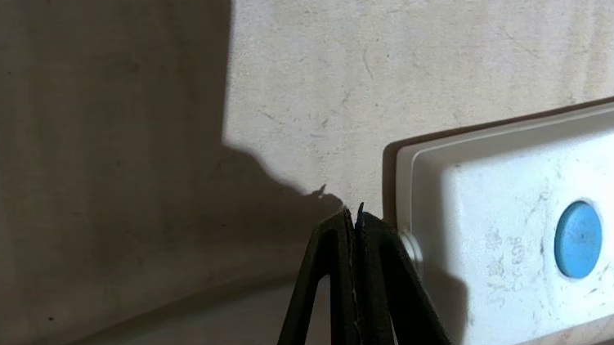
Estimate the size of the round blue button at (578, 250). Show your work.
Real span ≈ 2.3 cm
Edge pixels: (578, 201), (578, 278)
Apparent span = 278 - 201 = 77 px
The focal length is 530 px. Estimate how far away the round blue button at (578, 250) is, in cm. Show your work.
Distance from the camera = focal length · real span / apparent span = 530 · 2.3 / 77 = 15.8 cm
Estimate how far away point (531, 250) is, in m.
0.150
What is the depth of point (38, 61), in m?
0.125
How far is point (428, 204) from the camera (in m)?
0.146
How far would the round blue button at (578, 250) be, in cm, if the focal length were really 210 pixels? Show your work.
Distance from the camera = focal length · real span / apparent span = 210 · 2.3 / 77 = 6.3 cm
